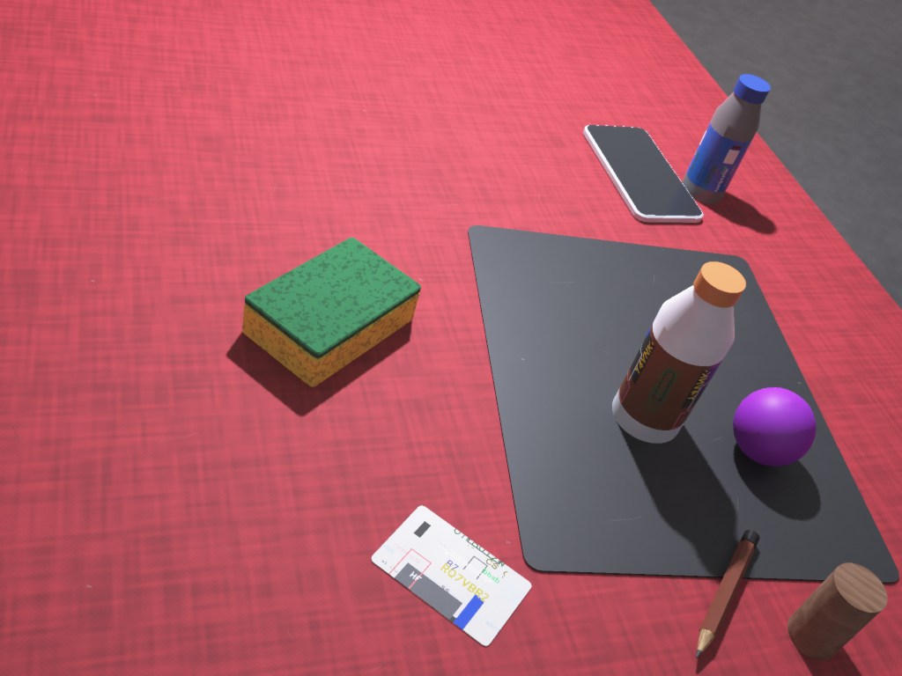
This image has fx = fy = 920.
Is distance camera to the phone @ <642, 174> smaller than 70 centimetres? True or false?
false

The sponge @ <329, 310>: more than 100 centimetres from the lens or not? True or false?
false

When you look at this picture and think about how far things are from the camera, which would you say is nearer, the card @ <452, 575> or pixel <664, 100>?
the card @ <452, 575>

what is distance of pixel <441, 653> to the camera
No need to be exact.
about 52 centimetres

